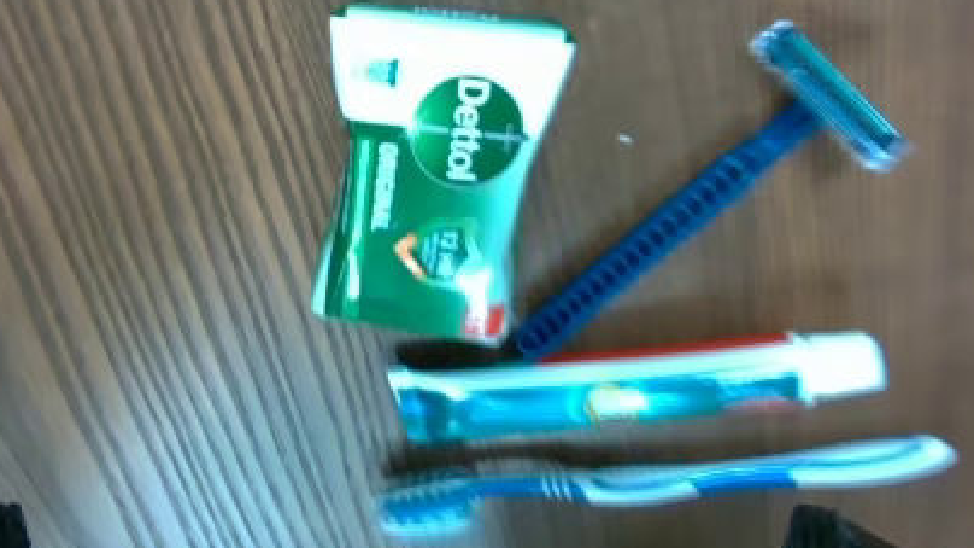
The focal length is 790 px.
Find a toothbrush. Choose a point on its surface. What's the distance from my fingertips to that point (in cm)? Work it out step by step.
Where the fingertips would meet: pixel (402, 544), depth ≈ 9.5 cm
Toothbrush: pixel (432, 503), depth ≈ 27.0 cm
Ahead = object depth − fingertip depth = 27.0 − 9.5 = 17.5 cm
Right of the fingertips ≈ 0.9 cm
Down from the fingertips ≈ 4.8 cm
Distance = √(ahead² + right² + down²) = √(17.5² + 0.9² + 4.8²) = 18.2 cm
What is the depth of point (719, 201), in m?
0.21
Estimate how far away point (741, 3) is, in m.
0.20
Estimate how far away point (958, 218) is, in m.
0.22
